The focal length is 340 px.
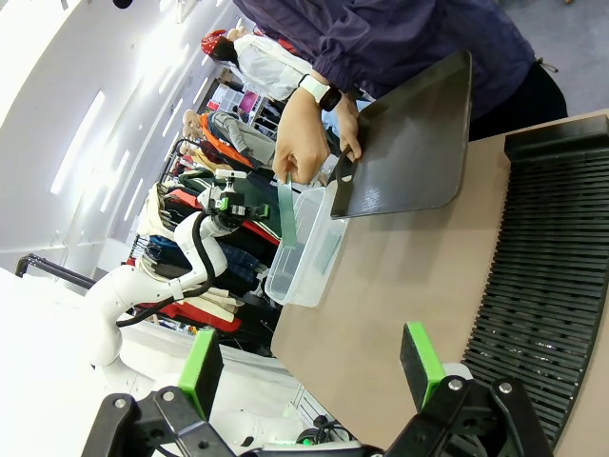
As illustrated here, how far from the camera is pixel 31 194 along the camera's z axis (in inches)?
86.52

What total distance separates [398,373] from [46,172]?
3.042 metres

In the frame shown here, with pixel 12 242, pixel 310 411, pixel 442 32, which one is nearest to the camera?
pixel 442 32

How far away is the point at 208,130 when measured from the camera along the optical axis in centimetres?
287.3

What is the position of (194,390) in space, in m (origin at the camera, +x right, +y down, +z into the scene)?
(-0.036, 0.051, 0.100)

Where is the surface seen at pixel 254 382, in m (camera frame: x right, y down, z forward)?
(-0.289, 0.839, 1.836)

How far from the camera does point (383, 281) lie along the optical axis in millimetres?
697

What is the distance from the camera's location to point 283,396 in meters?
1.795

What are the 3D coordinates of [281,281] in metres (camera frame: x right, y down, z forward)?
(-0.071, 0.137, 1.019)

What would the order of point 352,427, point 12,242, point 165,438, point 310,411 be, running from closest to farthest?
1. point 165,438
2. point 352,427
3. point 310,411
4. point 12,242

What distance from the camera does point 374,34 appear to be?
499mm

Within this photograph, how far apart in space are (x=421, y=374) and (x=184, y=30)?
15.833 ft

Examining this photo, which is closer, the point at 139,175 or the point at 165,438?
the point at 165,438

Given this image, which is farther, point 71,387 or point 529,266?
point 71,387

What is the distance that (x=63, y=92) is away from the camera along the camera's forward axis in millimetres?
2088

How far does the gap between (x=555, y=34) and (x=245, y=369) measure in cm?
271.6

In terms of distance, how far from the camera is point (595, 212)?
31.5cm

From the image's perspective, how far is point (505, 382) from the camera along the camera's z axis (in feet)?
0.278

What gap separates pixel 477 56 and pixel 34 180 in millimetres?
3026

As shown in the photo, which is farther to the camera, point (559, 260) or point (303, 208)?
point (303, 208)

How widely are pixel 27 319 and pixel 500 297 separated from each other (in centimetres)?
164.3

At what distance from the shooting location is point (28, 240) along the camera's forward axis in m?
2.317

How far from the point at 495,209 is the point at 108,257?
473.7 centimetres
